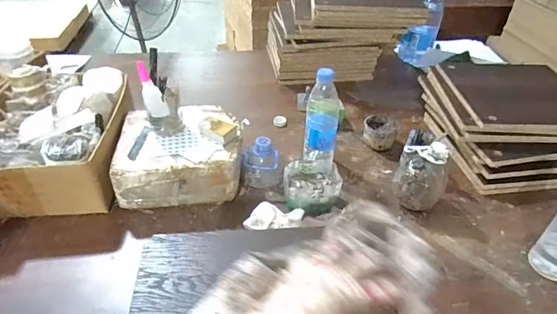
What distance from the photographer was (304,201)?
0.688 m

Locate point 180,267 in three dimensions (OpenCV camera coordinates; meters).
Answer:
(-0.102, 0.115, 0.400)

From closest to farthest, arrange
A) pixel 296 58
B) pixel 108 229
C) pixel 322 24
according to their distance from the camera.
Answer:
pixel 108 229 < pixel 322 24 < pixel 296 58

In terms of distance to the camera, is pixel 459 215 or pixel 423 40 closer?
pixel 459 215

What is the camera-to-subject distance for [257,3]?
1.920 m

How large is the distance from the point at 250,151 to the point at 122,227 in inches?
10.67

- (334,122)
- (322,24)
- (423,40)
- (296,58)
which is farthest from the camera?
(423,40)

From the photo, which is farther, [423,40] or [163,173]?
[423,40]

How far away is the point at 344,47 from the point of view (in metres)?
1.025

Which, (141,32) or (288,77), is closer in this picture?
(288,77)

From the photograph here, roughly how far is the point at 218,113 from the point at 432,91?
0.518 meters

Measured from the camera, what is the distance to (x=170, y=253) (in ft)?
1.356

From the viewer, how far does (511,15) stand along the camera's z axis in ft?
7.068

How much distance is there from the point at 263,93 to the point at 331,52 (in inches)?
8.70

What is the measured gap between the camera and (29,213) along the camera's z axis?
26.42 inches

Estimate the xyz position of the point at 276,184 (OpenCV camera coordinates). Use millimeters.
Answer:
(-5, 55, 758)

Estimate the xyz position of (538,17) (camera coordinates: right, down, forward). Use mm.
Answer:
(1358, -729, 2006)

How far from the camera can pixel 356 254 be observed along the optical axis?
36.6cm

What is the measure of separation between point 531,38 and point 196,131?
2121 mm

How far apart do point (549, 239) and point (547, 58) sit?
71.22 inches

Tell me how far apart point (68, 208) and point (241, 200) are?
30.9 cm

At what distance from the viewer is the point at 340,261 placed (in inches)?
14.03

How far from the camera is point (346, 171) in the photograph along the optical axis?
0.828 m
